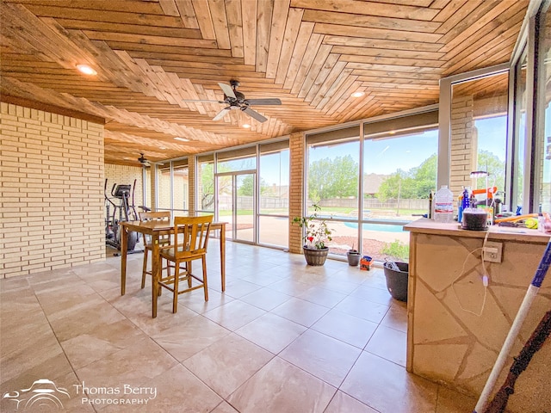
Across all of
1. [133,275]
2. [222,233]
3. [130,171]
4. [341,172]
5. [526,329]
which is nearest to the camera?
[526,329]

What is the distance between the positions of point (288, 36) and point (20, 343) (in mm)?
3512

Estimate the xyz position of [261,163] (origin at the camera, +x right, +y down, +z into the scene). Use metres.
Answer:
(-0.38, -1.13, 6.10)

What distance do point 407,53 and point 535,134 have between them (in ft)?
4.51

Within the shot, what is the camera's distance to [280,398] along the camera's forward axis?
4.64ft

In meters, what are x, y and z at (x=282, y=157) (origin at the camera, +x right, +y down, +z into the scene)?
(0.18, -1.20, 5.69)

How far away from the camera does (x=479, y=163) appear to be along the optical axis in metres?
2.89

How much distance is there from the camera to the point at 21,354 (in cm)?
178

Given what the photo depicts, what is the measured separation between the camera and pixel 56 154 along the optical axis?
12.8 ft

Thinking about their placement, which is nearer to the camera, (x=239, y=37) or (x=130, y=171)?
(x=239, y=37)

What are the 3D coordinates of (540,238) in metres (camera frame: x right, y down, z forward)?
(1.40, 0.17, 1.22)

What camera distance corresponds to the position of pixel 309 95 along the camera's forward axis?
3.34 metres

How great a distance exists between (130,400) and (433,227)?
222cm

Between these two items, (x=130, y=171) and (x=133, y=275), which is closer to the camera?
(x=133, y=275)

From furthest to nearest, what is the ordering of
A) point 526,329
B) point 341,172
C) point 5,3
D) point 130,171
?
point 130,171 → point 341,172 → point 5,3 → point 526,329

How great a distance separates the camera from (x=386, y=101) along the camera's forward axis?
3.57 m

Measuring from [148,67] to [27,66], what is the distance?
1411 millimetres

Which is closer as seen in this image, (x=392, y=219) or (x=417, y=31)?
(x=417, y=31)

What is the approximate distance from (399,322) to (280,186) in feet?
13.1

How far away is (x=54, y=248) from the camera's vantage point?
153 inches

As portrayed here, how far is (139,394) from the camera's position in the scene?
1434 millimetres

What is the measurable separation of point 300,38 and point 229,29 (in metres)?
0.64

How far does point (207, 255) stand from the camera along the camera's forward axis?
4934mm
